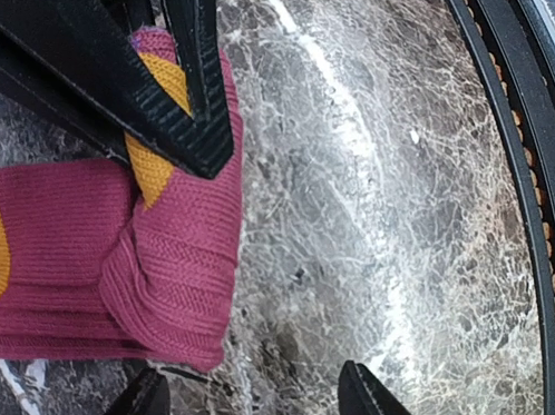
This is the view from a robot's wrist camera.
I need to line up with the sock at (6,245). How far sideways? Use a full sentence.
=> The horizontal offset in the image from the tool tip to the sock at (6,245) is 8.9 cm left.
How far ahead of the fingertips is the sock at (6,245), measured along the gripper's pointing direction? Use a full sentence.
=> Projected onto the approach axis, the distance from the fingertips to the sock at (6,245) comes to 3.5 cm.
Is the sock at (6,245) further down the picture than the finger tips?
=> No.
